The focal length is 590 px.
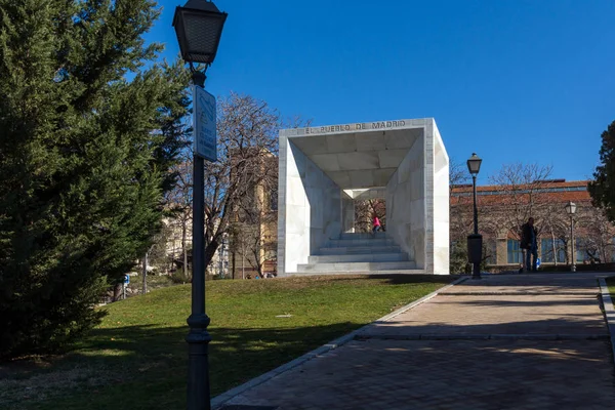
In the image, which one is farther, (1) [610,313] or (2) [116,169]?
(1) [610,313]

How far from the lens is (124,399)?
5680 mm

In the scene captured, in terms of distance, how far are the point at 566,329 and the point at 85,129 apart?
22.9 feet

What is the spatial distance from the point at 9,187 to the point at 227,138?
81.3ft

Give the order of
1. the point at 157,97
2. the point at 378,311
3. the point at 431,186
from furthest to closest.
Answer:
the point at 431,186 → the point at 378,311 → the point at 157,97

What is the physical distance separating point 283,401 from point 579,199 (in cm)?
5876

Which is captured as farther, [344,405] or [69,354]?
[69,354]

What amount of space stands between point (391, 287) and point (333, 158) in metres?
9.23

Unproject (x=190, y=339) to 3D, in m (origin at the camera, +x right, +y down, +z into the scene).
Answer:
(-0.96, 1.10, 4.79)

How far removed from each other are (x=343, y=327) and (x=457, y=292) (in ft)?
17.4

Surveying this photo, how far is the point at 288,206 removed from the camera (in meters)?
21.6

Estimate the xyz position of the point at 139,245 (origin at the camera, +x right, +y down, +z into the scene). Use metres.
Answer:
(-2.22, 0.54, 7.79)

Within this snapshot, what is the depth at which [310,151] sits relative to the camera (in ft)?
74.9

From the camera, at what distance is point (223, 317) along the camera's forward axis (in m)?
11.7

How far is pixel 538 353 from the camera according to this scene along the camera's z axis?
22.4 feet

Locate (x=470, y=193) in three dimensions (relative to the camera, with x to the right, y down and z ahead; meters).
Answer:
(14.32, -1.03, 51.44)

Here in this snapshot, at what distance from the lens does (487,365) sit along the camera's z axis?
249 inches

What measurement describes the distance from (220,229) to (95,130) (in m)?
23.9

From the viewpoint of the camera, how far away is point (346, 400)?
519cm

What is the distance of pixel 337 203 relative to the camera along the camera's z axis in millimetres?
26594

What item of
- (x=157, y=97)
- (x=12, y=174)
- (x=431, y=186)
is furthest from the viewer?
(x=431, y=186)

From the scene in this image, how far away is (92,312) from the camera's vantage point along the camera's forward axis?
25.2ft

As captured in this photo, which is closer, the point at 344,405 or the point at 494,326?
the point at 344,405
